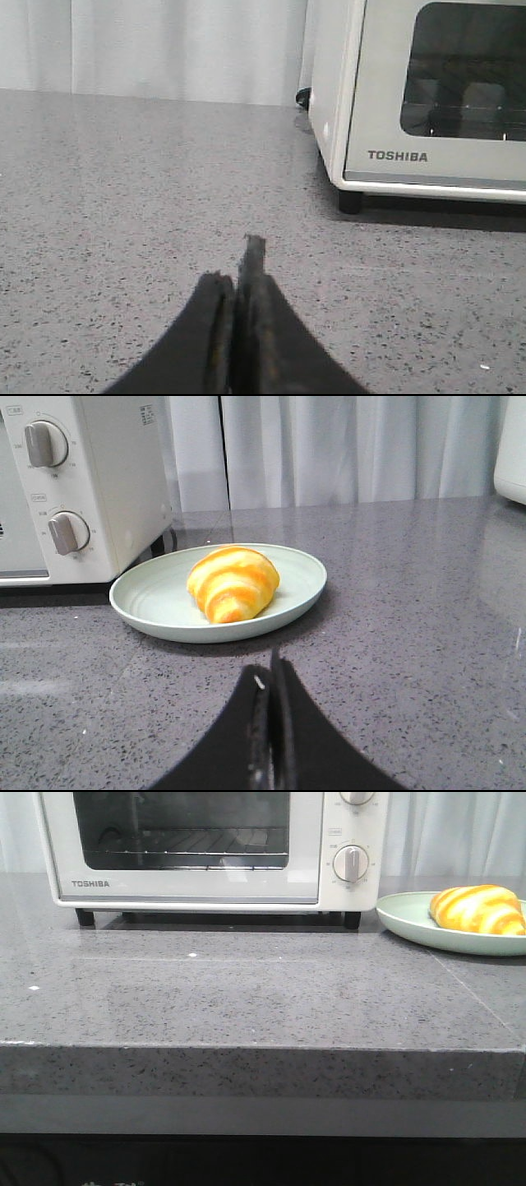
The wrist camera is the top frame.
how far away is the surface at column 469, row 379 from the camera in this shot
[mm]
258 millimeters
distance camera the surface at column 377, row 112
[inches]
15.1 inches
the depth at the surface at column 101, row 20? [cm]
70.7 centimeters
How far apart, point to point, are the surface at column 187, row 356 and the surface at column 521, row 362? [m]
0.238 meters
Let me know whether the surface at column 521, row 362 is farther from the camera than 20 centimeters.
yes
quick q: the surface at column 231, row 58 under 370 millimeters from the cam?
no
